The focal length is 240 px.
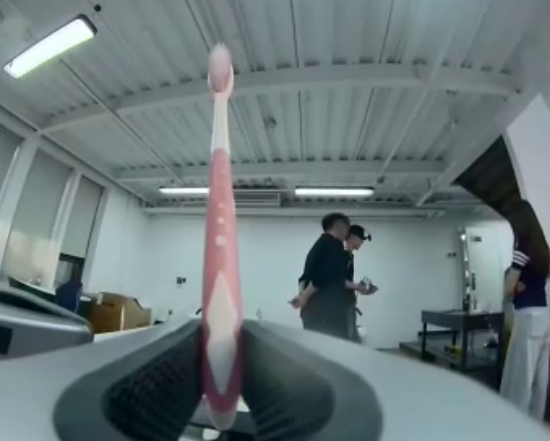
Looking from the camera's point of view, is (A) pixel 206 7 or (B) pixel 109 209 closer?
(A) pixel 206 7

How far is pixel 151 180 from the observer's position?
373.4 centimetres

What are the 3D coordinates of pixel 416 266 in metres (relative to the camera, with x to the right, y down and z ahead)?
(2.607, 0.856, 4.328)

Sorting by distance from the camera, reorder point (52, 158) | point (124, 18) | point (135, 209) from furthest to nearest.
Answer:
point (135, 209) → point (52, 158) → point (124, 18)

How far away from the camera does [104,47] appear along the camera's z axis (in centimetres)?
151.5

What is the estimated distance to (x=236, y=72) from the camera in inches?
76.96

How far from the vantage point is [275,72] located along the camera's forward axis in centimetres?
191.5

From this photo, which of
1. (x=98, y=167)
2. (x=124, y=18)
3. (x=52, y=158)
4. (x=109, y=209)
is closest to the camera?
(x=124, y=18)

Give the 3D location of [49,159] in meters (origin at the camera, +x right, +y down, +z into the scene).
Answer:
(-3.338, -0.891, 2.667)

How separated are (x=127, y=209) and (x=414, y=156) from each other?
5.076 metres

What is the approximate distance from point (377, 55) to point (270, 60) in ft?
2.946

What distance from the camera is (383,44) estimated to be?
5.397ft

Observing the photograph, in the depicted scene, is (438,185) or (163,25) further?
(438,185)

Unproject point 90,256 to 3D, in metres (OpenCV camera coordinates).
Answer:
(-3.192, 0.692, 3.536)

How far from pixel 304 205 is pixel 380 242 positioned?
1.582 m

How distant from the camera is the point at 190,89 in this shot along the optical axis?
1.990 m

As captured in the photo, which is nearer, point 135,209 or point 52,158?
point 52,158

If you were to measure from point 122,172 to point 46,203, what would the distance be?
1.426 metres

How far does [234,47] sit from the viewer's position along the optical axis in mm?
1704

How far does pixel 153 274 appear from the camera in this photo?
453.4 cm

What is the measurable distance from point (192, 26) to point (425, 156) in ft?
10.761

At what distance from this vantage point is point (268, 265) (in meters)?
4.534

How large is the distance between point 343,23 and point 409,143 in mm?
1926
